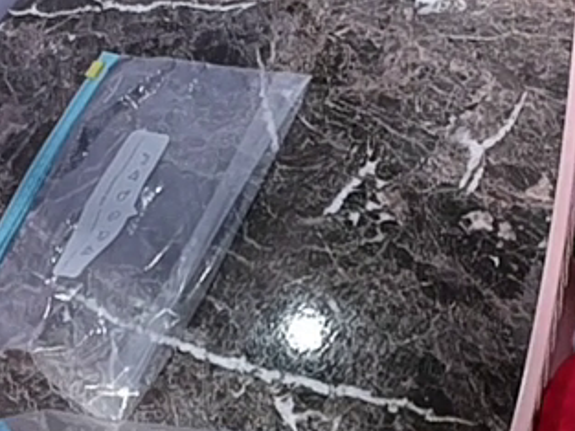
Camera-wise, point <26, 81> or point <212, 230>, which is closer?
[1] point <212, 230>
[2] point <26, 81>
[1] point <212, 230>
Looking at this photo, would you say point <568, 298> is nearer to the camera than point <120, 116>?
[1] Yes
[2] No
[1] Yes
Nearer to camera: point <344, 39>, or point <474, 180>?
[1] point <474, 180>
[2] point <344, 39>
[1] point <474, 180>
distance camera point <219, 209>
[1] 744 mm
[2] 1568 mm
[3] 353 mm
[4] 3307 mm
[3] 353 mm
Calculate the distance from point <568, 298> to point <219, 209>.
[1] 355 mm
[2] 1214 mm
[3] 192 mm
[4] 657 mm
[3] 192 mm
